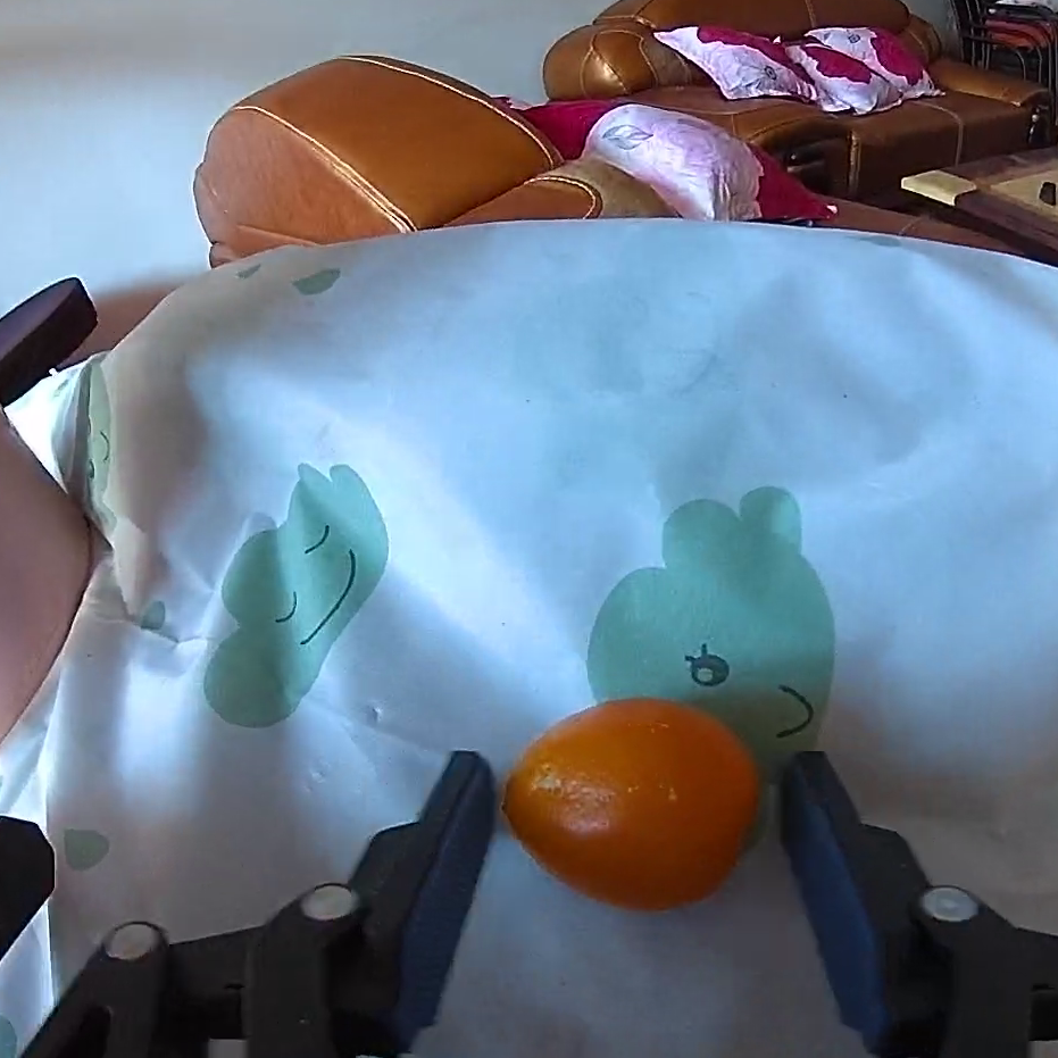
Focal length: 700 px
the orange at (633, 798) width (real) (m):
0.037
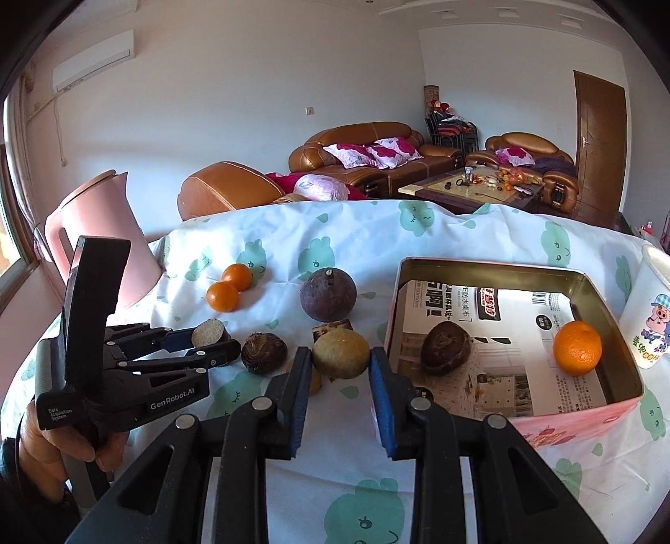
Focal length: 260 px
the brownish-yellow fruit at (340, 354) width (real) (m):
0.026
